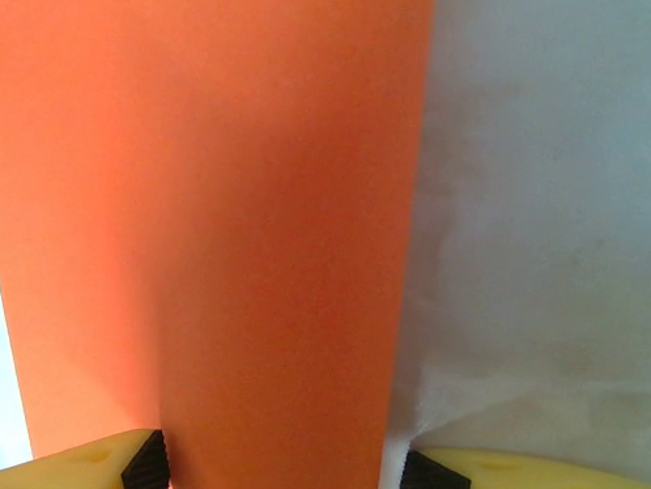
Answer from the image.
(1) Compute the depth of the point at (200,353) in camera coordinates. Report lengths in cm. Round it. Don't use digits.
Solution: Nine centimetres.
(2) camera to the point at (407,250) distance pls
Report lengths in cm. Round it. Don't use digits.
Solution: Eight centimetres.
(3) At what distance from the camera does the point at (156,302) appear (cm)? Round it. Don't use digits.
Solution: Nine centimetres.
(4) Quick one: depth of the point at (348,441) (cm)? Round it. Don't use digits.
Solution: Nine centimetres.
